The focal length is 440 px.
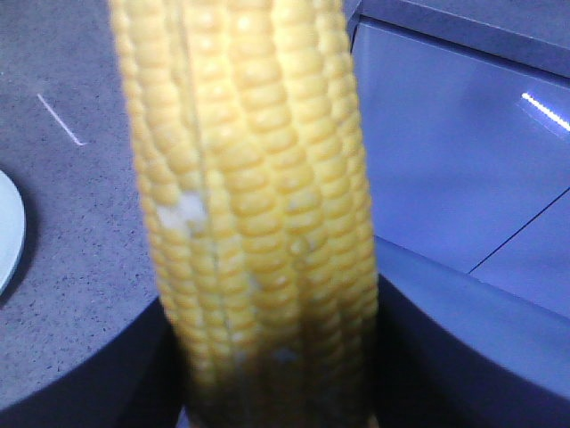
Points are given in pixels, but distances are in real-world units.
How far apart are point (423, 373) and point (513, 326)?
52.21 inches

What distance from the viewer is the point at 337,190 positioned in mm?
82

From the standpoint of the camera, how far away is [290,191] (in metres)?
0.078

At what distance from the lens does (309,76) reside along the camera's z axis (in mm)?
76

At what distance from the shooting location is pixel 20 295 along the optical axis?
0.386m

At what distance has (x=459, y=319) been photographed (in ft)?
3.977

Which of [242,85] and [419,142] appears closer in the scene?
[242,85]

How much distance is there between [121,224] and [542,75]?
21.80 inches

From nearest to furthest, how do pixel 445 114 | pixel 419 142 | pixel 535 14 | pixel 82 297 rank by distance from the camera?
pixel 82 297 → pixel 535 14 → pixel 445 114 → pixel 419 142

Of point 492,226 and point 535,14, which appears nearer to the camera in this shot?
point 535,14

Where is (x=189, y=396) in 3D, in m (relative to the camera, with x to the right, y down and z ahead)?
(-0.018, 0.042, 0.094)

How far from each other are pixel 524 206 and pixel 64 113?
0.776 m

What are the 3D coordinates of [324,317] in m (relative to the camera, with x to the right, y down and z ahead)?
(0.010, 0.023, 0.086)

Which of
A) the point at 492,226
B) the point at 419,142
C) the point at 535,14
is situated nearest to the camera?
the point at 535,14

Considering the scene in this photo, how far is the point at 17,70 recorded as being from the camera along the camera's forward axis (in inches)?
20.16

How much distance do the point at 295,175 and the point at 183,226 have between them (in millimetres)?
23

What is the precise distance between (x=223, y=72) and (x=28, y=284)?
39.2 centimetres

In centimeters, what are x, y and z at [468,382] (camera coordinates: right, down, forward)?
(2.9, 2.8, 6.8)

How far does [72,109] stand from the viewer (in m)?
0.485

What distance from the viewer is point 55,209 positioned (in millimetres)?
426

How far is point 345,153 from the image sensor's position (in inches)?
3.26

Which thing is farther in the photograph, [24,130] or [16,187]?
[24,130]

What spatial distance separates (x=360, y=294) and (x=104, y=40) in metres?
0.541
